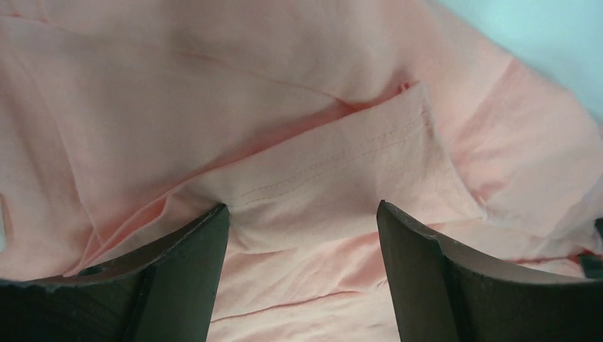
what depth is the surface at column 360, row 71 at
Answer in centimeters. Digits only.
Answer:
13.2
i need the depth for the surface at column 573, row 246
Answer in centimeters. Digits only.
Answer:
32.5
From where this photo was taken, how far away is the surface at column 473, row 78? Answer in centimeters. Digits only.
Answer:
15.6
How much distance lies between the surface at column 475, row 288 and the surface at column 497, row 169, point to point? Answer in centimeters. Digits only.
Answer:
15.9
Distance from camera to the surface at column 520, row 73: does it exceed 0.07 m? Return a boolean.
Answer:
true
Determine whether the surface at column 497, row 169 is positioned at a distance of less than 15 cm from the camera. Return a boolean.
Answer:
false
